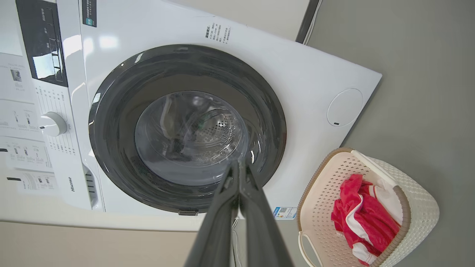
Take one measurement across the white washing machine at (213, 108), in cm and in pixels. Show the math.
True size ~ 76.2 cm
Opposite edges: (38, 106), (360, 111)
Apparent size = sqrt((360 - 38)**2 + (111 - 106)**2) = 322 px
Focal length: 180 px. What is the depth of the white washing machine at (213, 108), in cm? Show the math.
Distance = focal length * true size / apparent size = 180 * 76.2 / 322 = 42.6 cm
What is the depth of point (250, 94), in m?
0.410
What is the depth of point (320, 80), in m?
0.417
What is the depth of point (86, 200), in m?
0.513
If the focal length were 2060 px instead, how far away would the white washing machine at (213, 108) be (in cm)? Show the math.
Distance = focal length * true size / apparent size = 2060 * 76.2 / 322 = 487.5 cm
